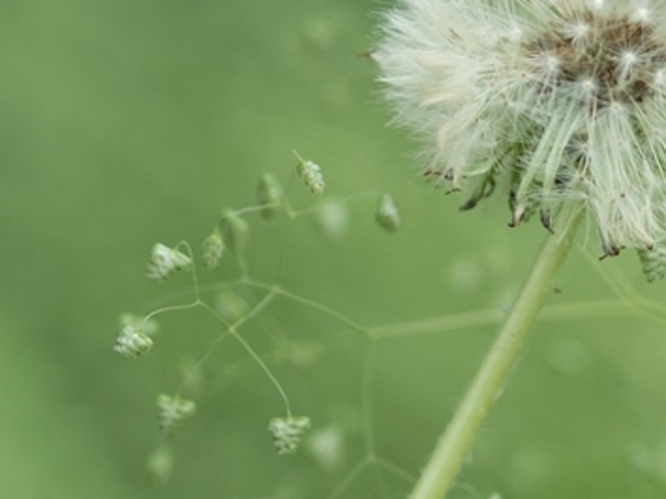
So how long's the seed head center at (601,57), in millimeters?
roughly 12mm
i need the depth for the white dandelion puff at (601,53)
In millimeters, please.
roughly 243mm
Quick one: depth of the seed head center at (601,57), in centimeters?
roughly 24.3cm
